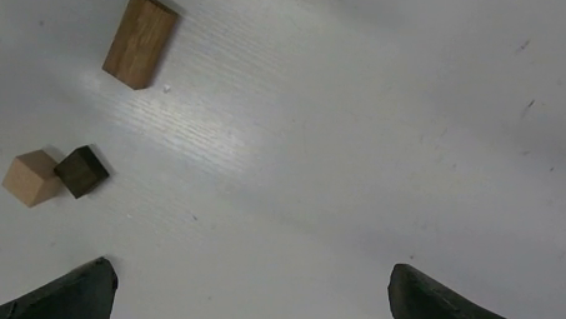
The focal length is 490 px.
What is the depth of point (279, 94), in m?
0.338
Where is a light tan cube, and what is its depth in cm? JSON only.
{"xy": [30, 179], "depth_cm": 37.4}
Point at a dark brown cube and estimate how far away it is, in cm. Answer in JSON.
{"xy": [80, 170], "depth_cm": 37.9}
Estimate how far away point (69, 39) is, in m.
0.362
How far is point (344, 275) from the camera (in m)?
0.367
